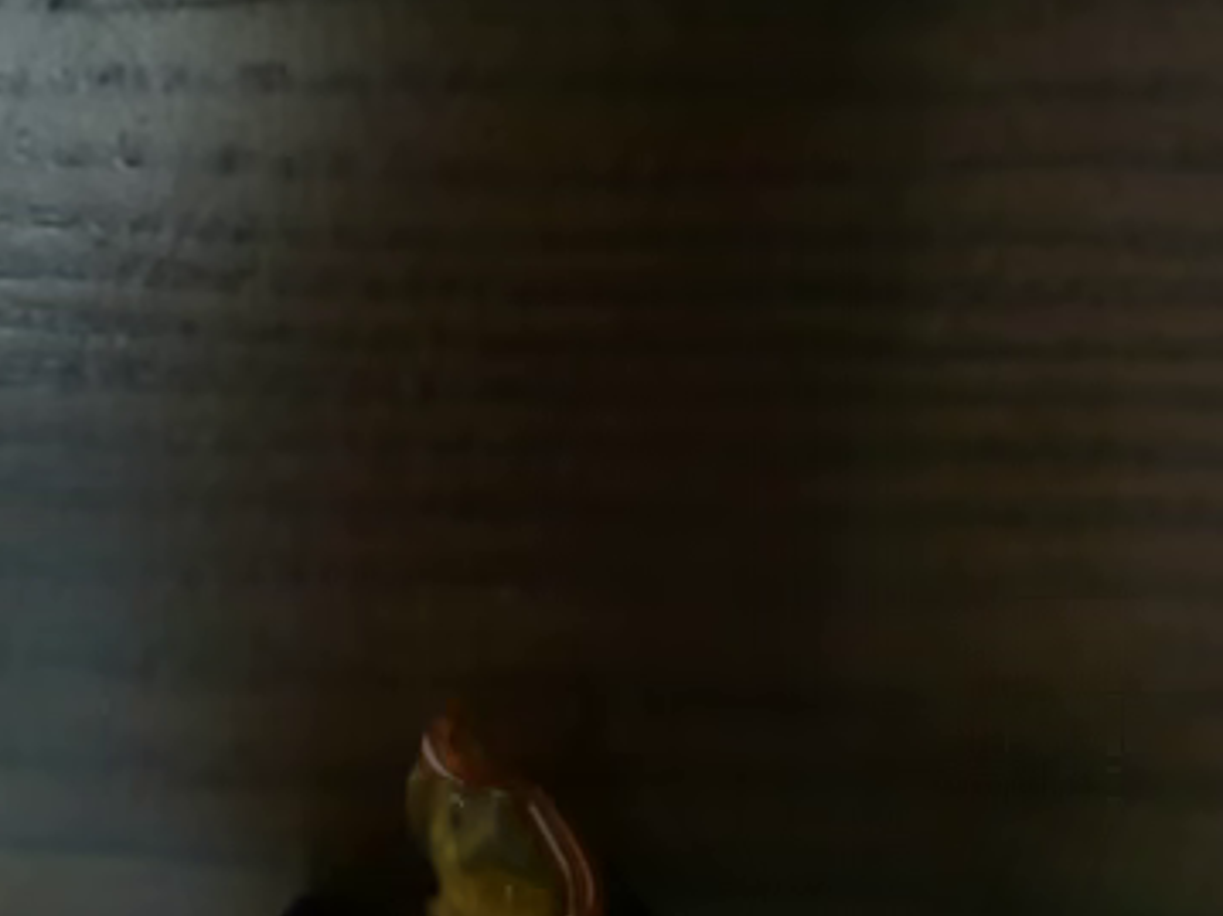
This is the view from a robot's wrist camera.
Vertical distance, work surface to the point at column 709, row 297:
0.0 cm
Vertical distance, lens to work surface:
8.1 cm
